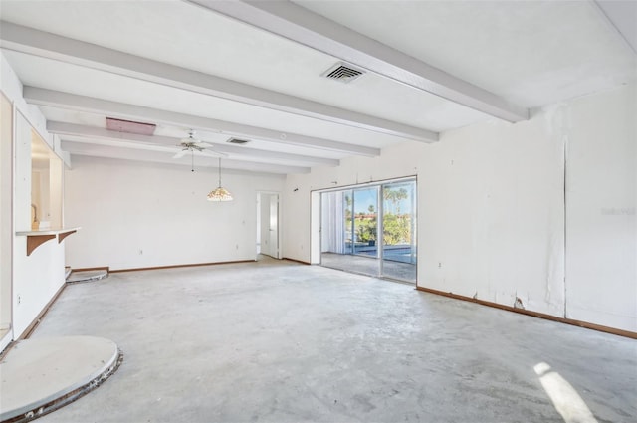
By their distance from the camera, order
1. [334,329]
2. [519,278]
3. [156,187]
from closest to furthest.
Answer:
[334,329] < [519,278] < [156,187]

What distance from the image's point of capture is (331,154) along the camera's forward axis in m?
7.06

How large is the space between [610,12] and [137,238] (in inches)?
340

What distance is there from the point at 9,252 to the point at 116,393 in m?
1.83

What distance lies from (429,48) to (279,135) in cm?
300

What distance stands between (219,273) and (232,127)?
383cm

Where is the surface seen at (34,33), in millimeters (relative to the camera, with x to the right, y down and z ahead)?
(-2101, -1317, 2381)

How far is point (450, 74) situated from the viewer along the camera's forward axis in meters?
3.10

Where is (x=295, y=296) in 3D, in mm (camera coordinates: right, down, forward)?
(-373, 1349, 5133)

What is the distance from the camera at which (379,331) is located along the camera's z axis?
3.52m

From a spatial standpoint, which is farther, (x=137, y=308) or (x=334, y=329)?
(x=137, y=308)

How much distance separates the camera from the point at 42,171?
8.39 meters

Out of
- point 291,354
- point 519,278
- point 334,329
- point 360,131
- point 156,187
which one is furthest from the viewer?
point 156,187

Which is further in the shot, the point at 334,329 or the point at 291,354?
the point at 334,329

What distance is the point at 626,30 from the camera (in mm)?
2232

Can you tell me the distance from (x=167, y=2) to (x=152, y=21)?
27 centimetres

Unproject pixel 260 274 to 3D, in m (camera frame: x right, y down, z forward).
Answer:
(-1.30, 1.40, 7.20)

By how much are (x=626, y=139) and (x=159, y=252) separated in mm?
8753

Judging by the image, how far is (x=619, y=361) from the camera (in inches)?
110

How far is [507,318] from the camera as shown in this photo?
399 centimetres

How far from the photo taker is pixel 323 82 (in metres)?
3.31

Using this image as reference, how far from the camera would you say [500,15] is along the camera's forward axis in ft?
7.29

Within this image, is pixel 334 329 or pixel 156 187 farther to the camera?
pixel 156 187
